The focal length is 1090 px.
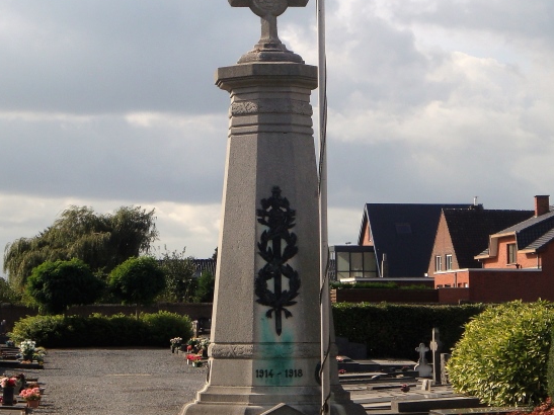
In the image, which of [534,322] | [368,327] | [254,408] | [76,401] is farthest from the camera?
[368,327]

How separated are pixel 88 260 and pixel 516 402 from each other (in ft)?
164

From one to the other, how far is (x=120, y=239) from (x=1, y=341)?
28.8 m

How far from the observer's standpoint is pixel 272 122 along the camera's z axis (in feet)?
35.0

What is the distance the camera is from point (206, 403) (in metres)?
10.5

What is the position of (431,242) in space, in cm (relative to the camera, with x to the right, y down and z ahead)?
(974, 219, 6851)

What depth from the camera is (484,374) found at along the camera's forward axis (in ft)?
66.5

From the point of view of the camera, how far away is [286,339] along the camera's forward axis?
412 inches

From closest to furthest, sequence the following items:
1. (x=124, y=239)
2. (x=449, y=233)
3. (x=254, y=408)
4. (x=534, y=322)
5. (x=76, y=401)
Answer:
(x=254, y=408) → (x=534, y=322) → (x=76, y=401) → (x=449, y=233) → (x=124, y=239)

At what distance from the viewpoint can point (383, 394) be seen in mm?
24705

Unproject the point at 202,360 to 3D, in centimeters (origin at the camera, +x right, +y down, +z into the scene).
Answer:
(-241, 492, 3521)

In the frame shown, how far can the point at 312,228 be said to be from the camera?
10625 mm

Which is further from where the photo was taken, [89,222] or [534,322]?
[89,222]

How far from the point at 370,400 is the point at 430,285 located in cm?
3994

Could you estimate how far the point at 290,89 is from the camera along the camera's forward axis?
10.7m

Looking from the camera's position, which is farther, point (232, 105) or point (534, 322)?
point (534, 322)

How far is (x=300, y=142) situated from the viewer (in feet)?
35.2

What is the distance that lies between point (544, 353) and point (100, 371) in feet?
57.2

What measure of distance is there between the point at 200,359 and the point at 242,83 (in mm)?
25079

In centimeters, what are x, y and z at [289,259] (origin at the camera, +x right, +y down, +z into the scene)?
(12, 50, 1053)

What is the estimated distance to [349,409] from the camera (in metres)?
10.6

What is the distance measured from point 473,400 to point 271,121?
11.0 m

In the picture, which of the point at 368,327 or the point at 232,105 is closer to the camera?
the point at 232,105
